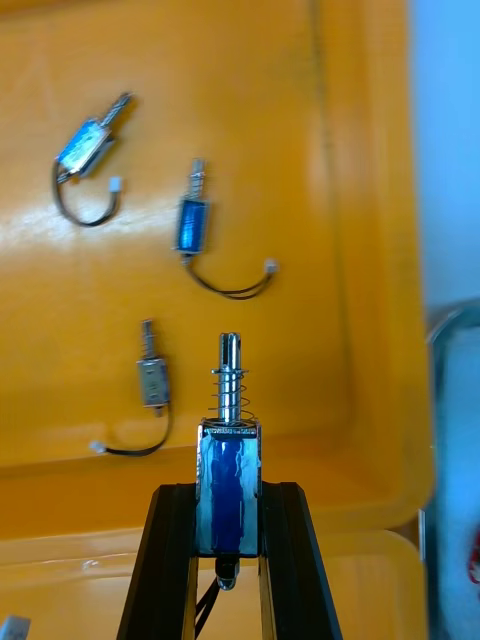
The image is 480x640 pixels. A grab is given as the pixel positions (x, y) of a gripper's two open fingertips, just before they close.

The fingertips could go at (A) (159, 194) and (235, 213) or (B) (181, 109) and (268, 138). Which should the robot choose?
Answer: A

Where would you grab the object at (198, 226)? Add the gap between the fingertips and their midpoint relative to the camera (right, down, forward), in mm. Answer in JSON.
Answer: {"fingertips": [[164, 202], [227, 212]], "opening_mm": 37, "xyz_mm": [-20, -59, 225]}

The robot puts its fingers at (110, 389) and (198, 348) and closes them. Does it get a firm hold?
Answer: Yes

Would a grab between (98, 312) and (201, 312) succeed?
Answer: No

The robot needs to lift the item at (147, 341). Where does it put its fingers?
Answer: [[125, 369], [183, 363]]

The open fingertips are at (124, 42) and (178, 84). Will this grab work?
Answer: No

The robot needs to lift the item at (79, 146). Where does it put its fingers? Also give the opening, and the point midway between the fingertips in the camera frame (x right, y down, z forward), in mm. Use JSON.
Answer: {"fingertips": [[75, 113], [126, 155]], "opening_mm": 36, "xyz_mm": [-73, -99, 220]}

